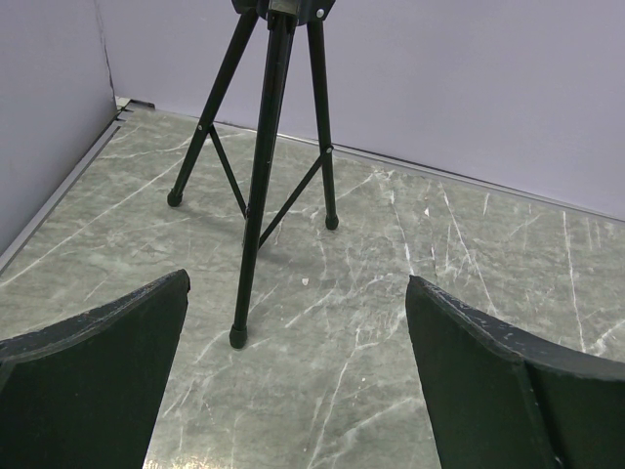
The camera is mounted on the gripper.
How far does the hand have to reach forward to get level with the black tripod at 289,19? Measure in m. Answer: Approximately 0.190 m.
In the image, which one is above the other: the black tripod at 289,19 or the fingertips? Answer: In the image, the black tripod at 289,19 is above the fingertips.
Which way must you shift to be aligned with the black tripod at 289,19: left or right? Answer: Pretty sure it's left.
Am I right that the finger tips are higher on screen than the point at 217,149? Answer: No.
